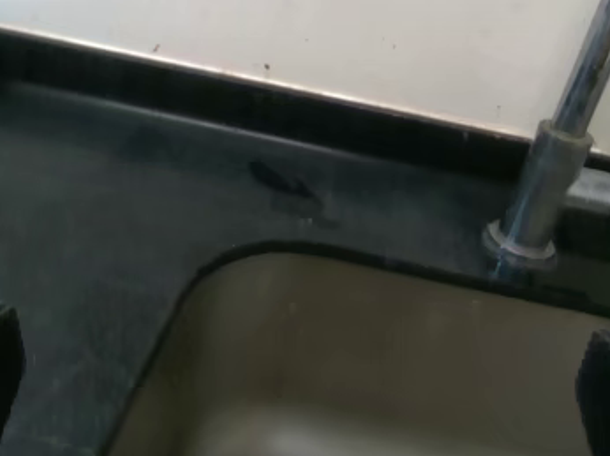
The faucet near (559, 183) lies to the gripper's right.
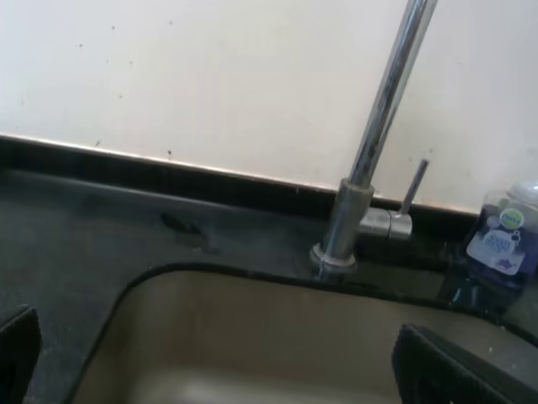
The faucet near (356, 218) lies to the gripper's right.
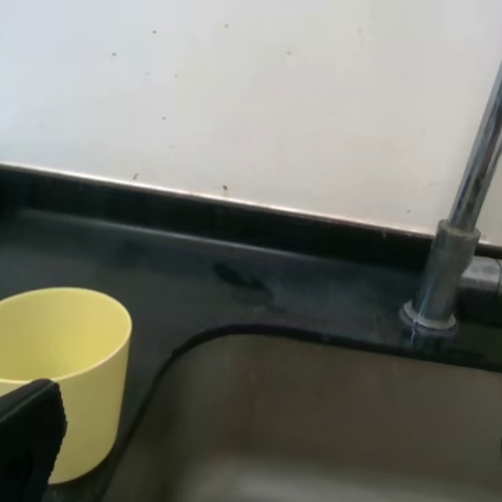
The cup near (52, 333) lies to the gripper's left.
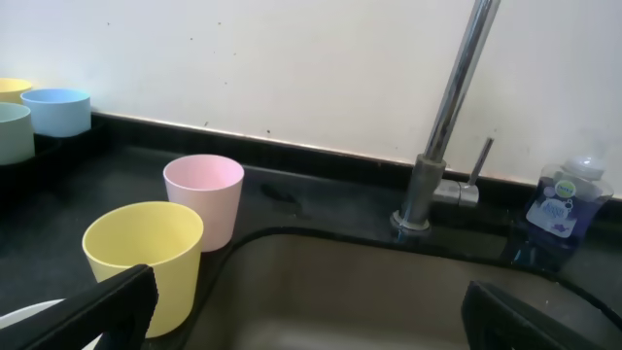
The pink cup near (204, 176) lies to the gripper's left.
